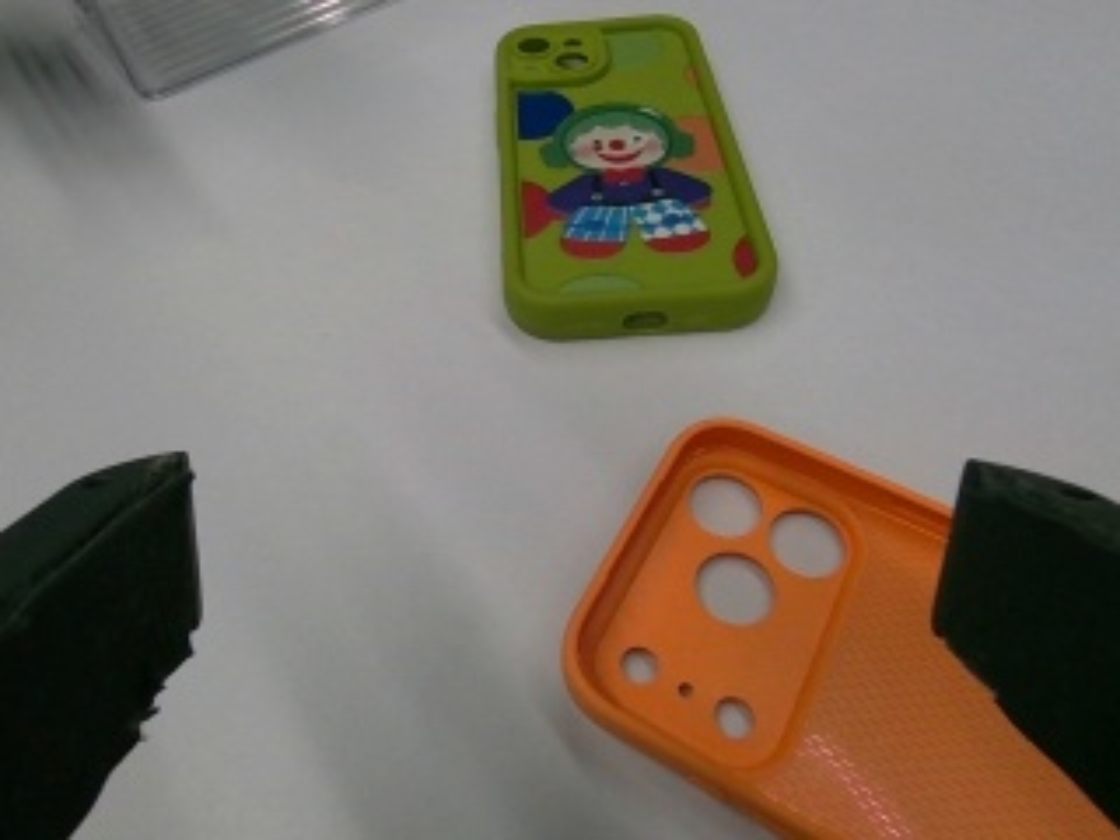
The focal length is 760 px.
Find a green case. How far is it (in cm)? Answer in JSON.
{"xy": [635, 246], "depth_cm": 21.5}
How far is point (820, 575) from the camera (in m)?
0.165
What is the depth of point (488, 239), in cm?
23.9
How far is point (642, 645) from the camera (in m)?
0.160
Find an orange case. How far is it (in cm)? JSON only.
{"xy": [873, 747], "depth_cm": 14.3}
